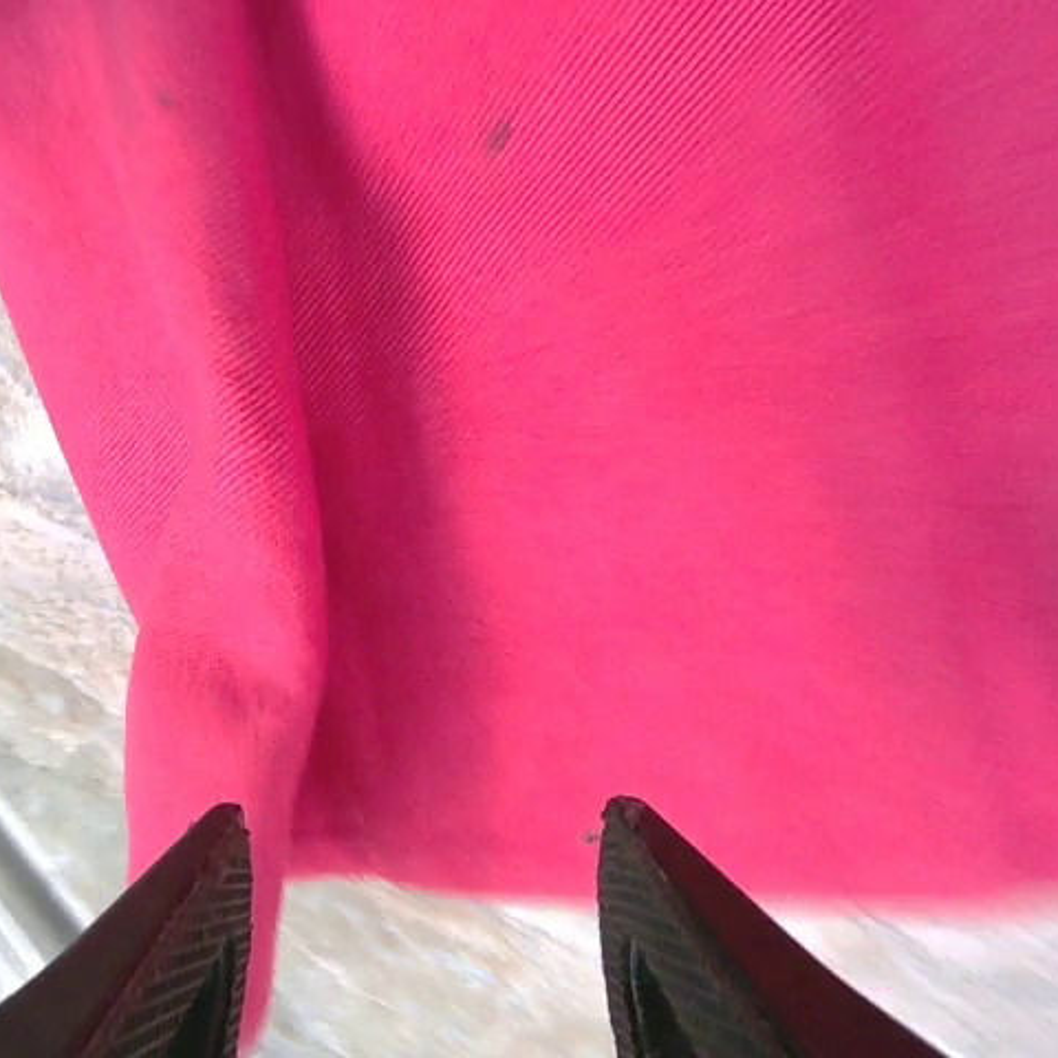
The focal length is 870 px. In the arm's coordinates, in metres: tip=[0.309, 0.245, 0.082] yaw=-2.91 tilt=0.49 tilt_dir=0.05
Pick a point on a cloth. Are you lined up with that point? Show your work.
Cloth: at (571, 397)
Spot straight below the gripper: (607, 595)
Error right in the picture ≈ -0.009 m
Error up in the picture ≈ 0.035 m
Picture right, in the arm's axes = (cos(yaw), sin(yaw)) = (cos(-2.91), sin(-2.91)) = (-0.973, -0.230)
Picture up, in the arm's axes = (-sin(yaw), cos(yaw)) = (0.230, -0.973)
Move = error right × picture right + error up × picture up = -0.009 × (-0.973, -0.230) + 0.035 × (0.230, -0.973) = (0.017, -0.032) m
Goal = tip + move = (0.309, 0.245) + (0.017, -0.032) = (0.326, 0.213) m
Length of the move = √(0.017² + (-0.032)²) = 0.036 m
Lined up (within 0.02 m)? 0.036 ≥ 0.02, so no
